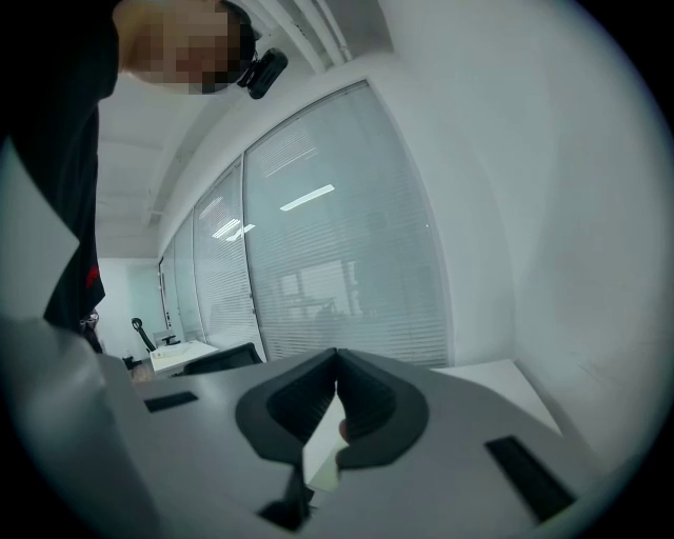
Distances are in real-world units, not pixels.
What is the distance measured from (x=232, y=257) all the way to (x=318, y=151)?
2.992ft

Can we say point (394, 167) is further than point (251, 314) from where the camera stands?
No

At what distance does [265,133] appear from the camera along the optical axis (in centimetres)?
89.7

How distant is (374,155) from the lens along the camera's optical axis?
0.629m

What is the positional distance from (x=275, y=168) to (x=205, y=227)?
977 mm

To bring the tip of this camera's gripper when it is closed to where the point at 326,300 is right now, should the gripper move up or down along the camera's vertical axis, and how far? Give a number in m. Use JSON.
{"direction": "down", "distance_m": 0.100}

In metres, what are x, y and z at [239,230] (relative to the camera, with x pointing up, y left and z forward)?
(0.269, 0.687, 0.993)

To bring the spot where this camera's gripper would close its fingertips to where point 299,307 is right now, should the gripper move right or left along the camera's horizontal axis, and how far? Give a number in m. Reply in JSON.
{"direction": "left", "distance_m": 0.193}

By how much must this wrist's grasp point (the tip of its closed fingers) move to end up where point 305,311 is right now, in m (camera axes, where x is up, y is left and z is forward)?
(-0.166, 0.157, 0.685)

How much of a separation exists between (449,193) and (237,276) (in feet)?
4.240

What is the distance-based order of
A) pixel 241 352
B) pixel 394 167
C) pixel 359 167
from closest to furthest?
pixel 241 352 → pixel 394 167 → pixel 359 167

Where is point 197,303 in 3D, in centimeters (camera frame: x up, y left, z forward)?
(-38.1, 151.1, 136.4)

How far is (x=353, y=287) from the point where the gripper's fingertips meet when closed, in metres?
0.588

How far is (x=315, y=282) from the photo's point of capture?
30.06 inches

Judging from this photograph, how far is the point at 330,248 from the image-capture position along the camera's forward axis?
72.7cm

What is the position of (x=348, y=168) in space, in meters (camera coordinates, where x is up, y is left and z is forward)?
(0.472, -0.048, 0.681)

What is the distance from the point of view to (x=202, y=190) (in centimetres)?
131.5

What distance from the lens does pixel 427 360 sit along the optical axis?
22.28 inches

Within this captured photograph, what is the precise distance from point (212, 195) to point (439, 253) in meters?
1.840

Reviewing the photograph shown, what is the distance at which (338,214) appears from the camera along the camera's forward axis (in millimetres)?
706

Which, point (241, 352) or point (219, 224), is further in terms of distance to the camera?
point (219, 224)

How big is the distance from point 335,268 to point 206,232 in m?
1.366

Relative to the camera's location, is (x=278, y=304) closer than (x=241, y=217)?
Yes

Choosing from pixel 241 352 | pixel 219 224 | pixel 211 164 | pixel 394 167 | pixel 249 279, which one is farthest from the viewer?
pixel 211 164

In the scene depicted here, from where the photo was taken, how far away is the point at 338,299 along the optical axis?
71.8cm

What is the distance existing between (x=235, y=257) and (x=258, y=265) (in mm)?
265

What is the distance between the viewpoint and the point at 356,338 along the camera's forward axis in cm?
69.0
